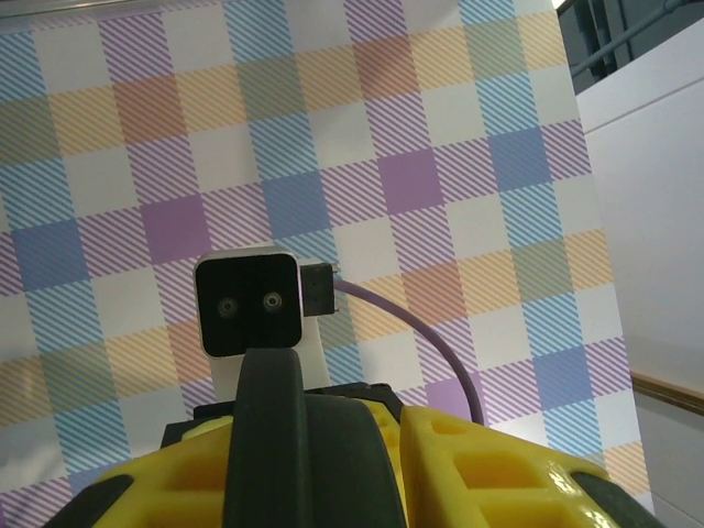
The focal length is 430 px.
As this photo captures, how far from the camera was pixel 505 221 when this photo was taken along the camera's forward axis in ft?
2.194

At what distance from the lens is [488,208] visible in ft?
2.187

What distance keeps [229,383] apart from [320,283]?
5.8cm

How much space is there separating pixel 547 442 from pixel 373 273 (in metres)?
0.389

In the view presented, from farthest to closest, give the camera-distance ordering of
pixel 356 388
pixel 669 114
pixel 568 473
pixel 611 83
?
pixel 611 83 > pixel 669 114 > pixel 356 388 > pixel 568 473

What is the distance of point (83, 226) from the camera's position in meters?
0.605

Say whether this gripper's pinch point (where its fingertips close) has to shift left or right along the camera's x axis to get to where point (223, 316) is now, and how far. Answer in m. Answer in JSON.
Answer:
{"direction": "left", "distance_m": 0.049}

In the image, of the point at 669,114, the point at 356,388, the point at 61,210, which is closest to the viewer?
the point at 356,388

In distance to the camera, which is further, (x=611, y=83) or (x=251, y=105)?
(x=611, y=83)

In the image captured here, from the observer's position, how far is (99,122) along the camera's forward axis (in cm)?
60.7

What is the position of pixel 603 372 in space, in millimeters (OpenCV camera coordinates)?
(412, 171, 686)

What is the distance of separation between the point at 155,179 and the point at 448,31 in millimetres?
494

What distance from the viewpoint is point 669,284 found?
1.913 metres

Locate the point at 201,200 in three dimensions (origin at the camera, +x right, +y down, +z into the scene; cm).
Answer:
(-20.8, -9.4, 62.4)

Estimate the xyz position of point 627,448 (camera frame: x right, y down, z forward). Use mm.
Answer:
(458, 297, 695)

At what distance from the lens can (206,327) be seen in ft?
0.562

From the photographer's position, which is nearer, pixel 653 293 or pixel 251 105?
pixel 251 105

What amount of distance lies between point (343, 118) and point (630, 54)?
89.49 inches

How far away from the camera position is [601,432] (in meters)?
0.689

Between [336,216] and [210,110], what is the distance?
0.238 metres

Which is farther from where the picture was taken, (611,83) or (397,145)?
(611,83)

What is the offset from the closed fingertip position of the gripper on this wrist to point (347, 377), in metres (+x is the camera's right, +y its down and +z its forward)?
(0.001, 0.133, 0.555)

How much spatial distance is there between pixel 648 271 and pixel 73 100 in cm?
231.3

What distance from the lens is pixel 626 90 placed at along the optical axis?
1.930 m

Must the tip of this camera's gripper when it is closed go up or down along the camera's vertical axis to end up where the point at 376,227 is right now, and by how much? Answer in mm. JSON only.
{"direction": "up", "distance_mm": 93}

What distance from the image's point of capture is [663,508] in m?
2.221

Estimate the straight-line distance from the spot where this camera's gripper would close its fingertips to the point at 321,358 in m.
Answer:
0.108
